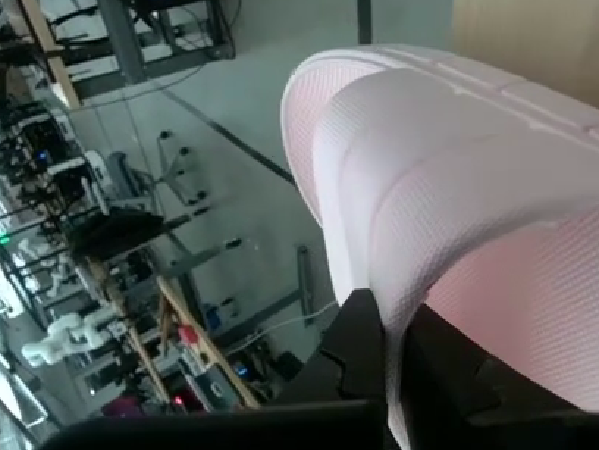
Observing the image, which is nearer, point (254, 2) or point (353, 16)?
point (353, 16)

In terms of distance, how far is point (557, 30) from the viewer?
134 millimetres

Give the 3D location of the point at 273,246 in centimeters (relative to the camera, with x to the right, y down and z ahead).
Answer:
(-16.3, 14.2, 319.5)

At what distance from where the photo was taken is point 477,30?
156mm

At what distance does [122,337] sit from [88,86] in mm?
1915

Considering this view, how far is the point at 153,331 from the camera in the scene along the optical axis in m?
3.618

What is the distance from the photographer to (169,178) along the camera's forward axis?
410.7cm

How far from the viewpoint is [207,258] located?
3.608 metres

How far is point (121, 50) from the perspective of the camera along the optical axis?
2217 mm

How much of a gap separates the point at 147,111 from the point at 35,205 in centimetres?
180.4

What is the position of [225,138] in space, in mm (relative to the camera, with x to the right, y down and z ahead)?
(-460, -542, 3064)

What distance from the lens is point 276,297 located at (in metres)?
2.910

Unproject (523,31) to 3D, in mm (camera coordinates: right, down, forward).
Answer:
(70, -61, 143)

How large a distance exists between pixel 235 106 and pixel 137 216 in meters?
1.431

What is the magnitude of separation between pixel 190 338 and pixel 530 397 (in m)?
2.562

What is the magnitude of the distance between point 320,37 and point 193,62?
0.915 meters

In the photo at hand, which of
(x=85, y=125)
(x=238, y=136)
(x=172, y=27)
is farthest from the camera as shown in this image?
(x=85, y=125)

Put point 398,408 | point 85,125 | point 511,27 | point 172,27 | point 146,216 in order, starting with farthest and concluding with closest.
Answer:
point 85,125 > point 146,216 > point 172,27 > point 511,27 > point 398,408

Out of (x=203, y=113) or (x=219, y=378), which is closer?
(x=219, y=378)

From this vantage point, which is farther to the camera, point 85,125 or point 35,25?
point 85,125

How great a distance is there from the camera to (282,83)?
7.268 feet

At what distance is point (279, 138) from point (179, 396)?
2549mm

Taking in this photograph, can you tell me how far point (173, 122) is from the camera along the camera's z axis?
375.4 cm
